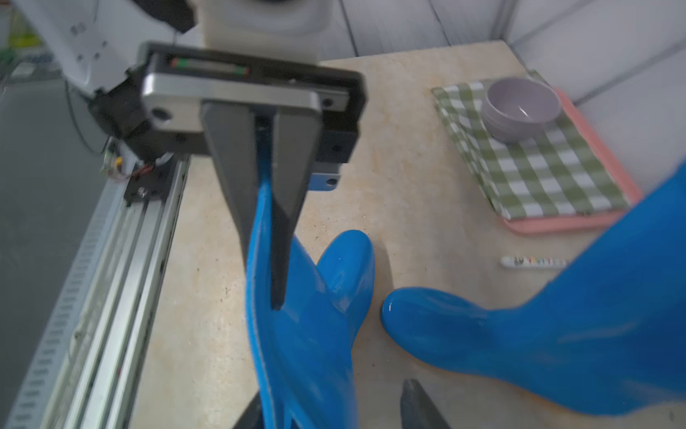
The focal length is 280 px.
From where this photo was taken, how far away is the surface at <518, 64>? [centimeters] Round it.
61 centimeters

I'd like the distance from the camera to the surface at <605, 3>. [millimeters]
452 millimeters

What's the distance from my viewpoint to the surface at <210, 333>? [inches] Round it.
14 inches

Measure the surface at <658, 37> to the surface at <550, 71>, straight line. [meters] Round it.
0.16 meters

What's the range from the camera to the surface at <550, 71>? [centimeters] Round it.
55 centimeters

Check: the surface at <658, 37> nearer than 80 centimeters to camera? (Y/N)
Y

